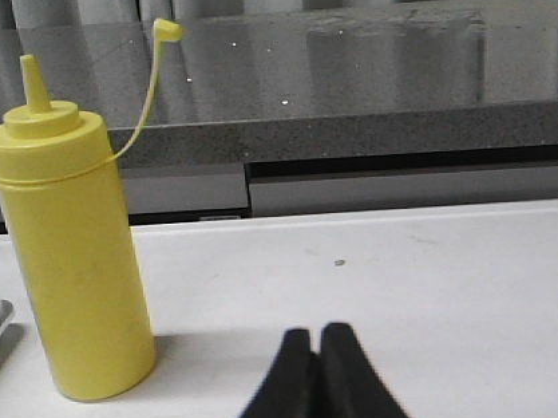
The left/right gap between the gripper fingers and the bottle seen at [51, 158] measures 13.9 centimetres left.
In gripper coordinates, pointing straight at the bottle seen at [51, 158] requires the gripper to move down.
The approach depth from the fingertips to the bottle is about 22.1 centimetres.
